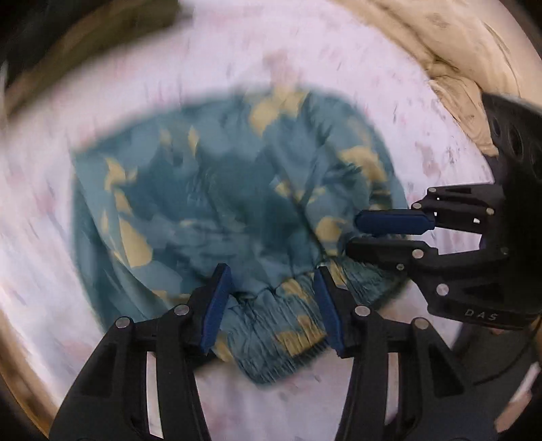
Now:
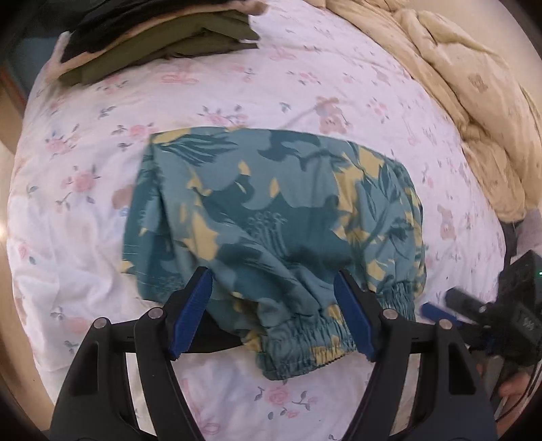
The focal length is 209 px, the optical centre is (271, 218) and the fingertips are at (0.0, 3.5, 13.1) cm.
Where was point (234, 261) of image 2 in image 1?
[171, 256]
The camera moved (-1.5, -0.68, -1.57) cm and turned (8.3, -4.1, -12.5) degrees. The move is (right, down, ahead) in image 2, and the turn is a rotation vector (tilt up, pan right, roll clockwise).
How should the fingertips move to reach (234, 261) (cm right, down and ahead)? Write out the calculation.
Match in image 1: (171, 256)
Lens distortion: too large to triangulate
Depth by eye: about 12.0 cm
Right of the camera = (x - centre x) * depth / focal length = (234 - 271) * 12.0 / 209 = -2.1 cm
Down from the camera = (y - centre y) * depth / focal length = (261 - 218) * 12.0 / 209 = 2.5 cm
Offset = (right, down, depth) - fingertips = (-2.1, 2.5, 12.0) - (0.0, 3.5, 13.1) = (-2.1, -1.0, -1.1) cm
Would the fingertips close on that exact spot? maybe
